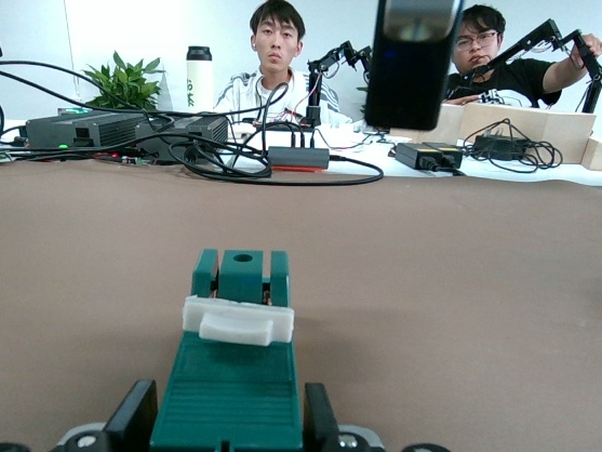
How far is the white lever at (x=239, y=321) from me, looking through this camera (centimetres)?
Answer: 14.1 centimetres
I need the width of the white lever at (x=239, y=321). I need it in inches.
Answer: 0.5 inches
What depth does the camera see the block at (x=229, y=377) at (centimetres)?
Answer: 13.9 centimetres
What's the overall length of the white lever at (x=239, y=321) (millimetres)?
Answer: 38 millimetres
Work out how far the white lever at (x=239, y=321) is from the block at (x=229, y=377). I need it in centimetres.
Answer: 1.9 centimetres
